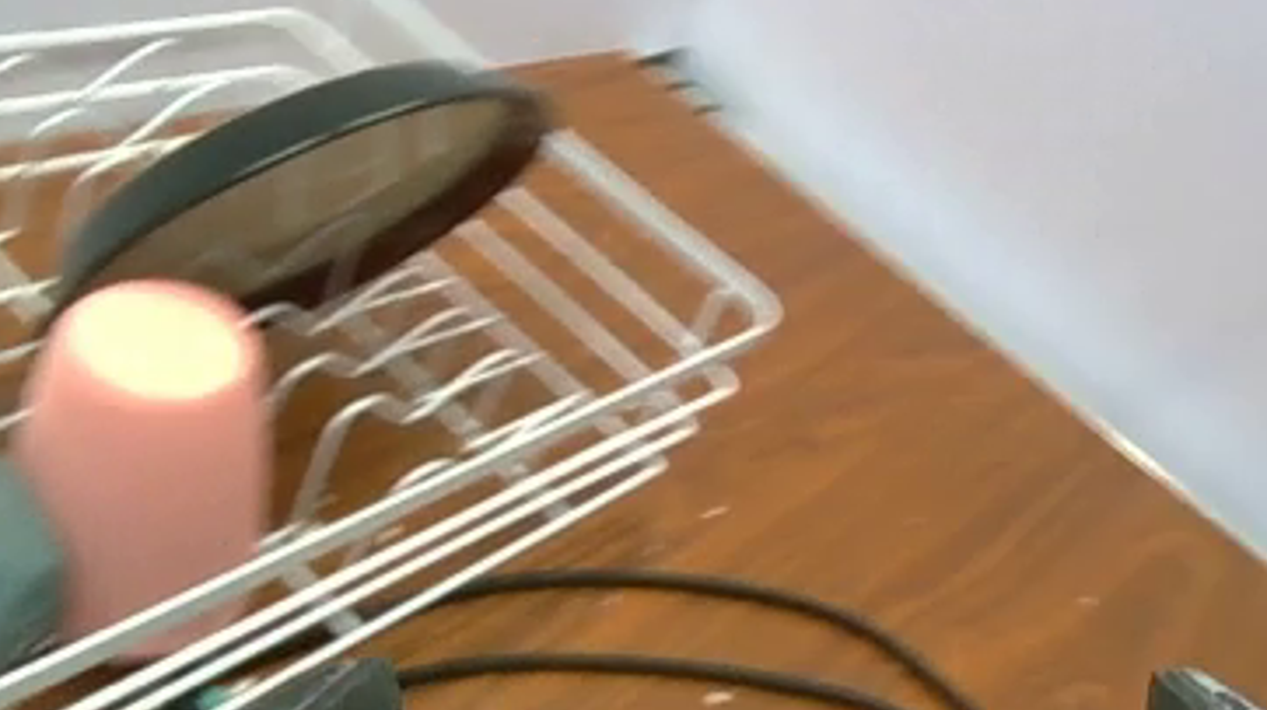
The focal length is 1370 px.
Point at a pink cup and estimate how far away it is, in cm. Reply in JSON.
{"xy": [145, 445], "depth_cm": 39.0}
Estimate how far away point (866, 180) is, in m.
0.955
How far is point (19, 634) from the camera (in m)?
0.388
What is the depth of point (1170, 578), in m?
0.754
